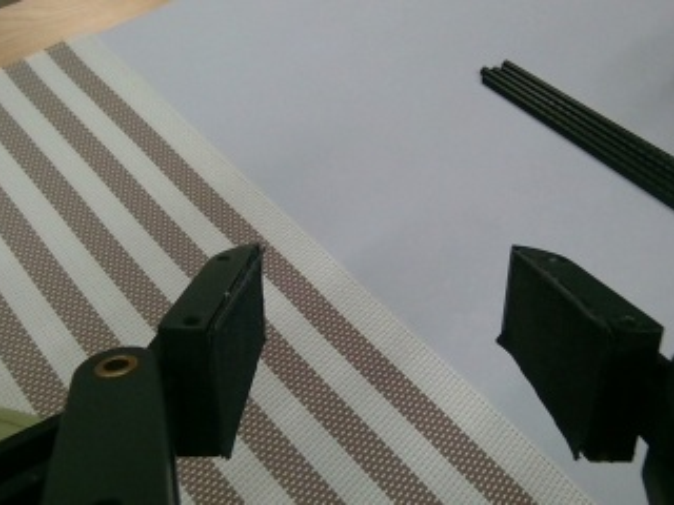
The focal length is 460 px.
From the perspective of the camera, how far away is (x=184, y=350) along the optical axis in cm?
7.1

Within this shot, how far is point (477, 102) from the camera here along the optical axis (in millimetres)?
242

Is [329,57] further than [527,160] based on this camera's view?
Yes

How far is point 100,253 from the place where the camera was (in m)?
0.19

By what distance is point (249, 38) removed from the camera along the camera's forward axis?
0.853 ft

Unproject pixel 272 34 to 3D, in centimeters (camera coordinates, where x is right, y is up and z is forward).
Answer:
(-3.7, 12.5, 26.2)

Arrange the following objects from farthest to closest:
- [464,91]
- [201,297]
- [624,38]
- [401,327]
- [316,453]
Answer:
[624,38] > [464,91] > [401,327] > [316,453] > [201,297]

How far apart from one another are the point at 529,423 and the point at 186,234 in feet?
0.50

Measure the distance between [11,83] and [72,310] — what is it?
0.461 ft

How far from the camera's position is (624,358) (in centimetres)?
6.9

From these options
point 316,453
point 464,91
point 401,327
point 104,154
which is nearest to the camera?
point 316,453

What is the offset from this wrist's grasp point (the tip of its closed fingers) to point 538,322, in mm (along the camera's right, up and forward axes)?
(27, -6, -25)

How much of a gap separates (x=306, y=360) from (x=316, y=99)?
137mm

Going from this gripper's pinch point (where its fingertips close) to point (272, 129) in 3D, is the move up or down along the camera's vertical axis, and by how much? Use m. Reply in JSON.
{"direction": "up", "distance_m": 0.068}

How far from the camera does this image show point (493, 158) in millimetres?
223

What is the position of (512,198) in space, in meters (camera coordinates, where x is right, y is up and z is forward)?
(0.082, 0.025, 0.211)

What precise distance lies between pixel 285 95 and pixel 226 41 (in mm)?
55

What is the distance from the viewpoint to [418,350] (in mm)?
173

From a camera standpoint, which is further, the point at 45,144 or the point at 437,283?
the point at 45,144

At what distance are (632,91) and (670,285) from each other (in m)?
0.12

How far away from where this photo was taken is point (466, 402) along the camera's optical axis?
0.16 metres

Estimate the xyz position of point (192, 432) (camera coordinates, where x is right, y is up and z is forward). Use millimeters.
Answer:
(-23, -29, 74)

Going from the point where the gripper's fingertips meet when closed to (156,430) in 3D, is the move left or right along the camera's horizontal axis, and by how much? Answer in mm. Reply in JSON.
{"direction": "left", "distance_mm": 34}

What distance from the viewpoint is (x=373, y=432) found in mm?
158

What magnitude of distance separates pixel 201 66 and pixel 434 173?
13.9 centimetres

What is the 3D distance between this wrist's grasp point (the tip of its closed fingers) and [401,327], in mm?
69

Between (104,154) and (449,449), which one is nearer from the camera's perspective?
(449,449)
